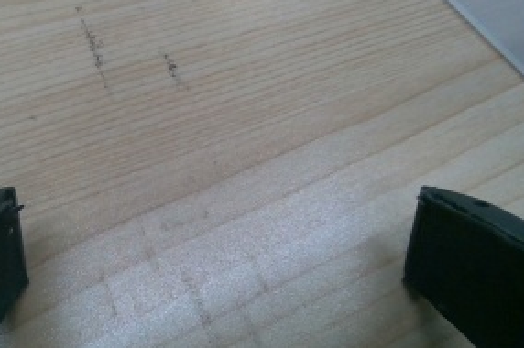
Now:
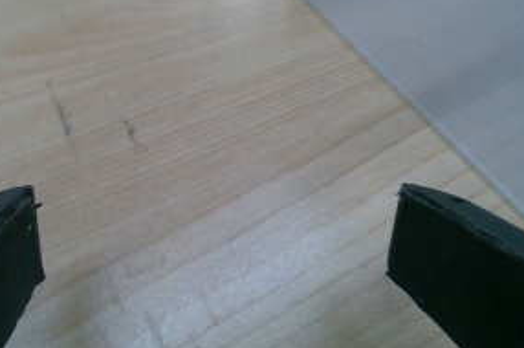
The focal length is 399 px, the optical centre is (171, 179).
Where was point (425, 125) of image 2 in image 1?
[521, 81]
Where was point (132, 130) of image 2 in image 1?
[174, 66]
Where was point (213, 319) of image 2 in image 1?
[264, 285]
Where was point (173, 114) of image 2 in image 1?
[221, 51]
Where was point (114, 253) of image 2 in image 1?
[148, 202]
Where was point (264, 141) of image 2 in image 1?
[328, 88]
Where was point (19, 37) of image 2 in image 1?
out of view
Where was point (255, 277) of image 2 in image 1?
[314, 240]
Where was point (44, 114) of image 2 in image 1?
[72, 42]
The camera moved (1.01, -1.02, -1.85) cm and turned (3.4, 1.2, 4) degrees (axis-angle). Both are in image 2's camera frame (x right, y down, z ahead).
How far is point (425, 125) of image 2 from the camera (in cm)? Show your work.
In image 1: (521, 81)
Lens distortion: small
With the camera's turn undone = (521, 81) rotated by (-3.4, -1.2, -4) degrees = (495, 84)
Shift in x = 495 - 425 = 70 px
Pixels from centre = 495 - 171 = 324 px
Depth = (focal length × move right - pixels from centre × move ahead) / shift = (399 × 1.01 - 324 × (-1.85)) / 70 = (402.99 - (-599.4)) / 70 = 1002.39 / 70 = 14.3 cm
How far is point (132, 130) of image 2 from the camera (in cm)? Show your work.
In image 1: (174, 66)
Lens distortion: small
With the camera's turn undone = (174, 66) rotated by (-3.4, -1.2, -4) degrees = (159, 91)
Shift in y = 91 - 130 = -39 px
Pixels from centre = 91 - 179 = -88 px
Depth = (focal length × move down - pixels from centre × move ahead) / shift = (399 × (-1.02) - (-88) × (-1.85)) / (-39) = (-406.98 - 162.8) / (-39) = -569.78 / (-39) = 14.6 cm
